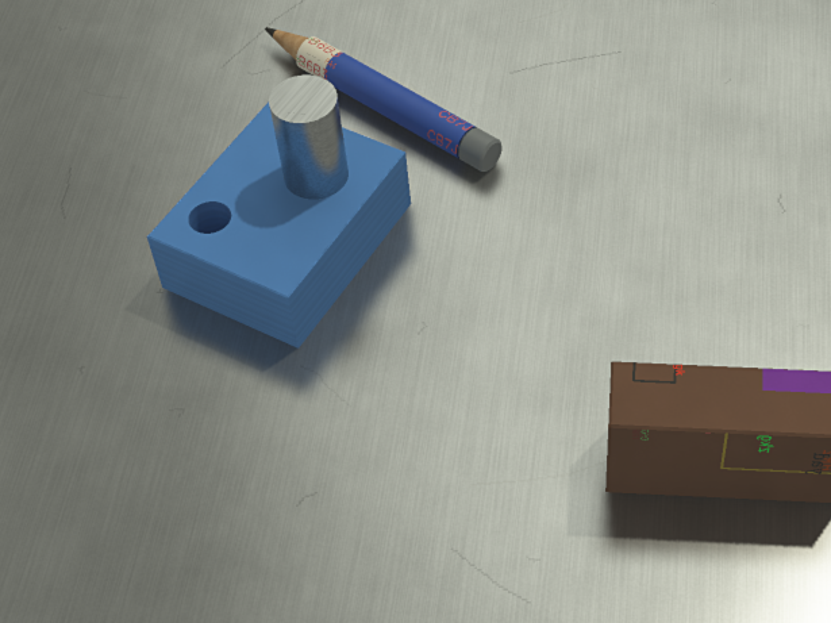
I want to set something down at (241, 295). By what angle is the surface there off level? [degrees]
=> 90
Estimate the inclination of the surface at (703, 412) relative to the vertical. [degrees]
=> 90
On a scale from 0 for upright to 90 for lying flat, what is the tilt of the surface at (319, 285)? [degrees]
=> 0
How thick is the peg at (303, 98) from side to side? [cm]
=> 2
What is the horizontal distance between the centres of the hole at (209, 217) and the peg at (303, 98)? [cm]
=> 4
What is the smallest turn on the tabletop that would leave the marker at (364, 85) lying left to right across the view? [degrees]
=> 40
